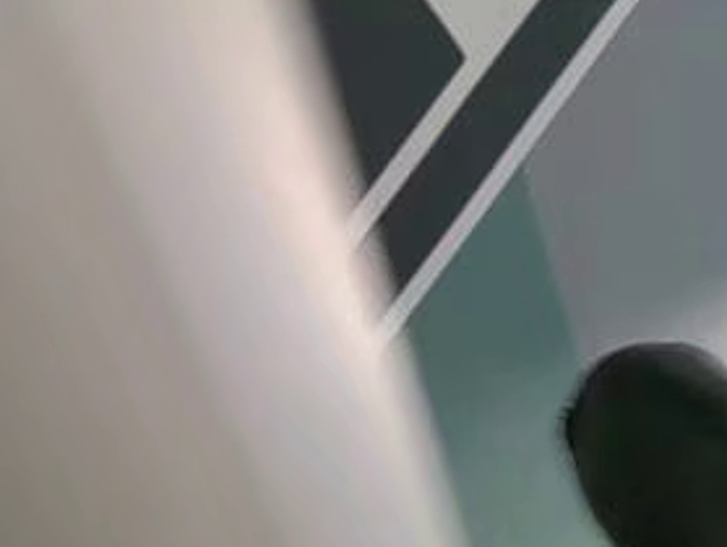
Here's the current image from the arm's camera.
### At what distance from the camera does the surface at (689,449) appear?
3.0 inches

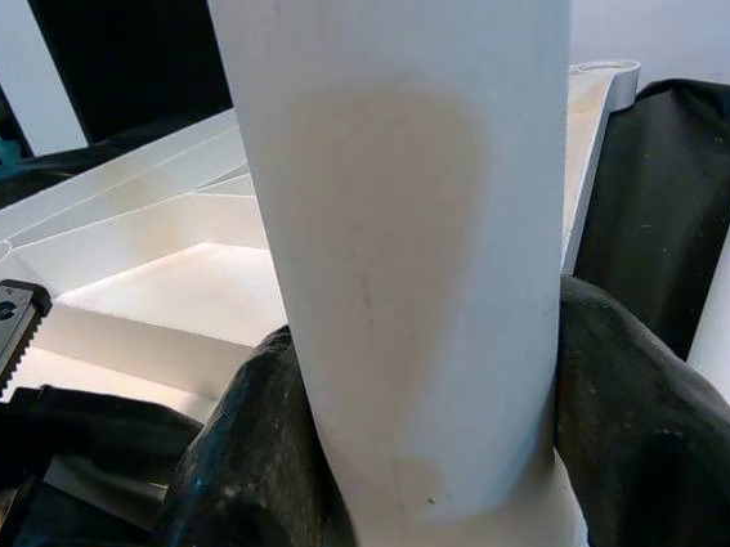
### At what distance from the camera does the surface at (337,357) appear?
2.5 inches

